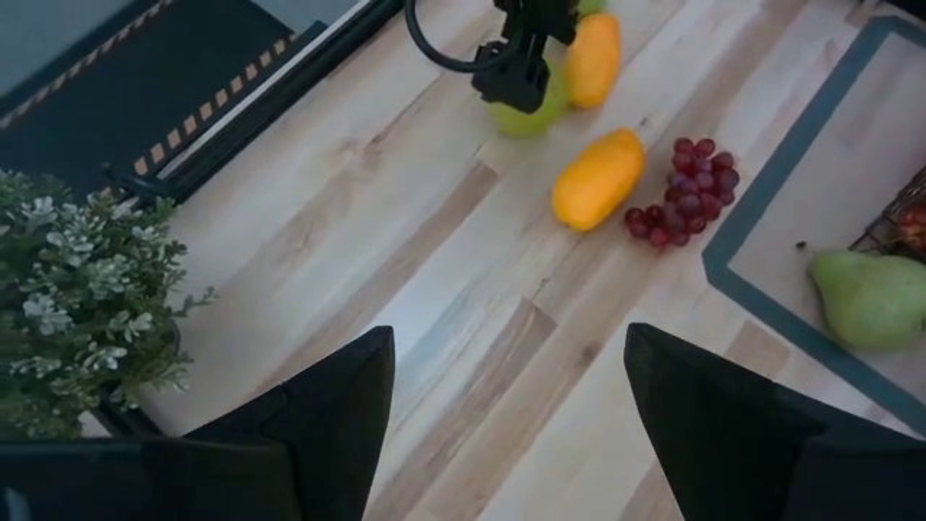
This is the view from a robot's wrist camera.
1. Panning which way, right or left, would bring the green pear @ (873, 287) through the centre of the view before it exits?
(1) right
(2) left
(1) right
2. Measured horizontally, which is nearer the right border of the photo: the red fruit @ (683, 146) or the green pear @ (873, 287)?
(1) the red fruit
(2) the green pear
(2) the green pear
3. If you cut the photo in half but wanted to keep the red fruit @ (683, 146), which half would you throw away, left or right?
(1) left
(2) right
(1) left
